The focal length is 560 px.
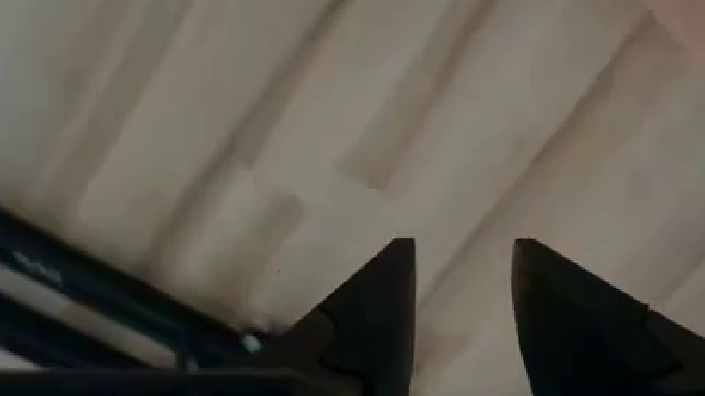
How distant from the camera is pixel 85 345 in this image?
1.240ft

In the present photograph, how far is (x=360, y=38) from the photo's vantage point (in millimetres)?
304

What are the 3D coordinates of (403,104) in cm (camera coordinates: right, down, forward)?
(3.0, -5.4, 31.6)

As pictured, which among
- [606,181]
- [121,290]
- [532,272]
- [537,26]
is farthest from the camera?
[121,290]

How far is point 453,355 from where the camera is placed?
1.242 feet

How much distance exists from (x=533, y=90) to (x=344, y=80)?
0.108 metres

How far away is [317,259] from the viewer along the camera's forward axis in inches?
14.01

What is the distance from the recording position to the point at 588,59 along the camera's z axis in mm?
299

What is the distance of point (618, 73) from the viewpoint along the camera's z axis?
30.1 centimetres

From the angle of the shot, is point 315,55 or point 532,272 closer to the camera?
point 532,272

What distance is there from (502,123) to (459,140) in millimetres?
27

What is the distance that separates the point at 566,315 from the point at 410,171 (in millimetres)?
259

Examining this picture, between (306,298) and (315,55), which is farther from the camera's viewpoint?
(306,298)

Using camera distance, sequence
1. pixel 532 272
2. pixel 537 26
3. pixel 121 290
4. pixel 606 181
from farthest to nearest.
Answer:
pixel 121 290 → pixel 606 181 → pixel 537 26 → pixel 532 272

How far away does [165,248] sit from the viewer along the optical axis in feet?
1.175

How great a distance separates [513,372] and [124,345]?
0.847 ft

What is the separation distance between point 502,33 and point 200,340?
0.261 m

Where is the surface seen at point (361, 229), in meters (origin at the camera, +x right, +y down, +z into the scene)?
(0.007, 0.019, 0.347)

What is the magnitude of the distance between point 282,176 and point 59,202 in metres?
0.132

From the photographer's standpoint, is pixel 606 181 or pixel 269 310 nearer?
pixel 606 181

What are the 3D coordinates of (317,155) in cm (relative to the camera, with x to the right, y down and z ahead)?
(-2.0, -2.5, 33.0)

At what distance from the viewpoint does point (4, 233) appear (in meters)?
0.347

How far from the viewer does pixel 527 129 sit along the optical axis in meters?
0.317
